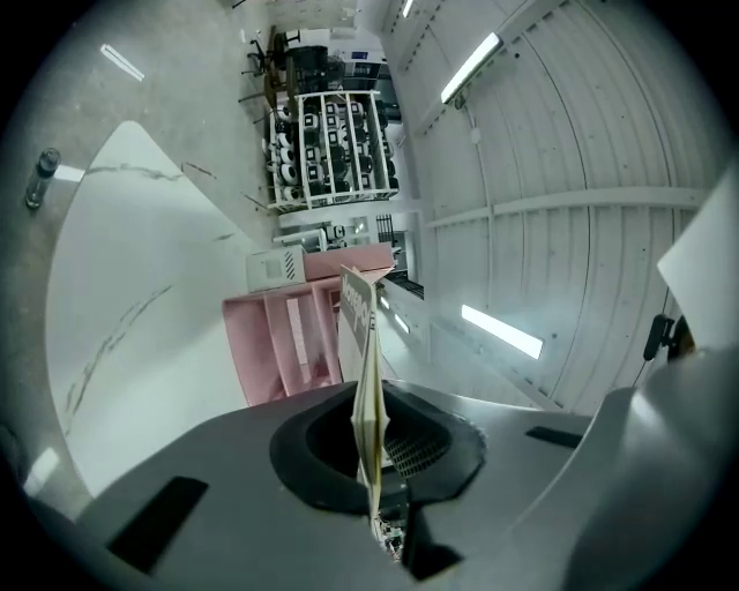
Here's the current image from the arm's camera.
viewer distance to the spot at pixel (246, 179) = 5 ft
depth reading for the spot at pixel (477, 268) = 8 ft
which nearer the spot at pixel (413, 346) vs the spot at pixel (521, 289) = the spot at pixel (521, 289)
depth reading for the spot at pixel (377, 142) = 8 ft
camera range to the spot at pixel (449, 326) = 11 ft
depth at the spot at pixel (358, 189) = 8 ft
